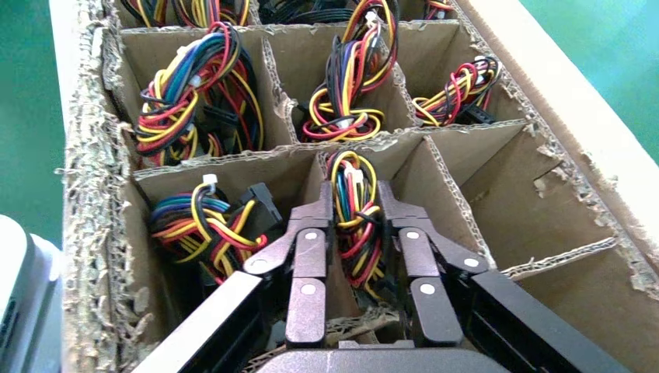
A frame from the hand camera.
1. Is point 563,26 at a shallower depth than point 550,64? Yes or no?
No.
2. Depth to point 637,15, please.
~229.0 cm.
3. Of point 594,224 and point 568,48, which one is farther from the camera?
Point 568,48.
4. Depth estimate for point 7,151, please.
~97.8 cm.
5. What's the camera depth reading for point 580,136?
~24.8 cm.
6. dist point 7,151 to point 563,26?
~270.3 cm.
